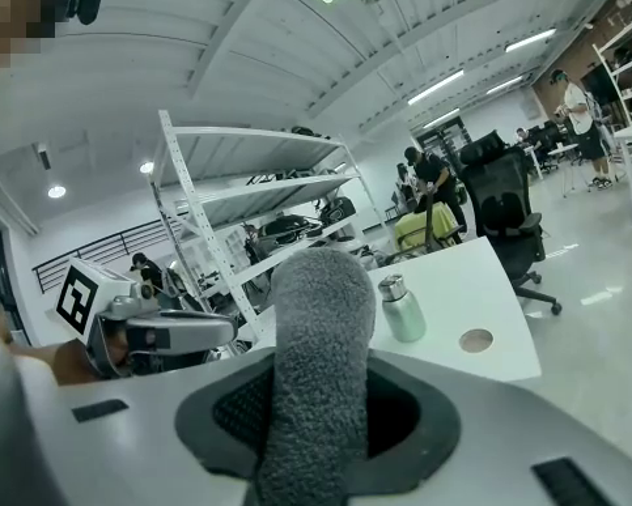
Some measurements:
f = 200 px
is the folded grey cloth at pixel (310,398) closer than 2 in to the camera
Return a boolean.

false

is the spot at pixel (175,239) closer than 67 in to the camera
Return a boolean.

true

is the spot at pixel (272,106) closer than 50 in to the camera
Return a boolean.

false

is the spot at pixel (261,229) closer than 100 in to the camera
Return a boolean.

true

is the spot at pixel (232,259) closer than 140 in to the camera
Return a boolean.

false

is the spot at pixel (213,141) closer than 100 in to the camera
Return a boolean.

true

